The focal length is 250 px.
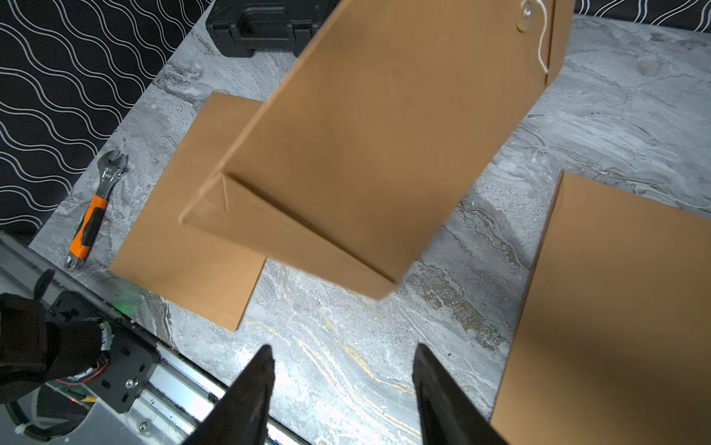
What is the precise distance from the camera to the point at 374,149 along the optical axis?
0.17 m

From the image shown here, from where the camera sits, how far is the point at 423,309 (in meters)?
0.31

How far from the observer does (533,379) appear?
0.895ft

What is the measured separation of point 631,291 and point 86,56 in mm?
918

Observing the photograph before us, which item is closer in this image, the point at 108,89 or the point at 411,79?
the point at 411,79

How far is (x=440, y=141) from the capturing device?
210mm

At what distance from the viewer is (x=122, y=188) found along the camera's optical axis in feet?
1.45

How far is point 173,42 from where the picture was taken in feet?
1.97

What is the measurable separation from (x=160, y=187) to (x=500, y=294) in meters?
0.54

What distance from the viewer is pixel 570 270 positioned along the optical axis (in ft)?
0.99

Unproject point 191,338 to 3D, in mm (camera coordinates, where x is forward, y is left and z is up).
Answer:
(341, 210, -155)

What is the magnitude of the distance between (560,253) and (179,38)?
86.9cm

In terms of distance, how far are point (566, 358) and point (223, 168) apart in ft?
1.25

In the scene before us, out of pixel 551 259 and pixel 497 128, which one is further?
pixel 551 259

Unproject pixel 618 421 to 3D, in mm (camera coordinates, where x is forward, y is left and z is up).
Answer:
(252, -278, -192)

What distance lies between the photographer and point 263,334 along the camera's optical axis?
1.082ft

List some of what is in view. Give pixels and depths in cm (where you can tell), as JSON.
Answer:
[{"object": "string-and-button closure", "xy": [525, 16]}, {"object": "tabletop", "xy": [346, 366], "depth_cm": 30.5}, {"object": "file bag", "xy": [366, 154], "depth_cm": 16.3}]

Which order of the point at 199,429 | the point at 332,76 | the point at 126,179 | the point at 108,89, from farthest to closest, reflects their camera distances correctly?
1. the point at 108,89
2. the point at 126,179
3. the point at 332,76
4. the point at 199,429
